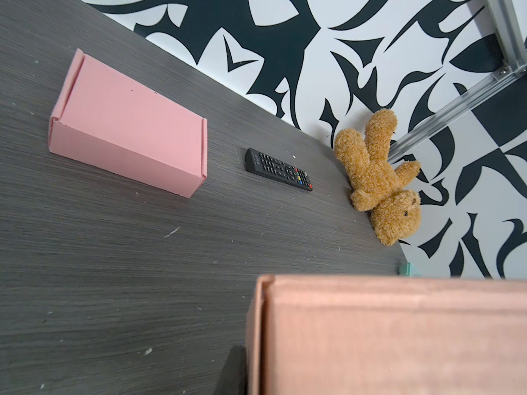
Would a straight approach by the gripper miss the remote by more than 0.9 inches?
Yep.
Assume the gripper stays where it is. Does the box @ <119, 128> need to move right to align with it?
Yep.
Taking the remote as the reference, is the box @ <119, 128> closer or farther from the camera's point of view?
Closer.
